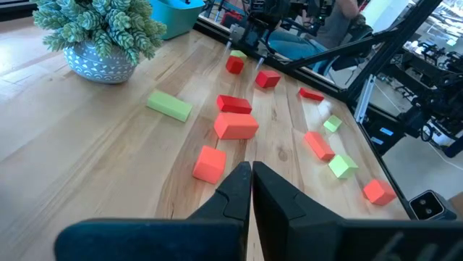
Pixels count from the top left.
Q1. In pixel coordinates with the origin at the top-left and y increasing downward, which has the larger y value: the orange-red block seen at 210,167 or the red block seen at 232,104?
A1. the orange-red block

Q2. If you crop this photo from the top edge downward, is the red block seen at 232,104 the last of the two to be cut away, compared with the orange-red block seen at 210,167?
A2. no

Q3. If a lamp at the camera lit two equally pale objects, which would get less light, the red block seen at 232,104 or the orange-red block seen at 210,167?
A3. the red block

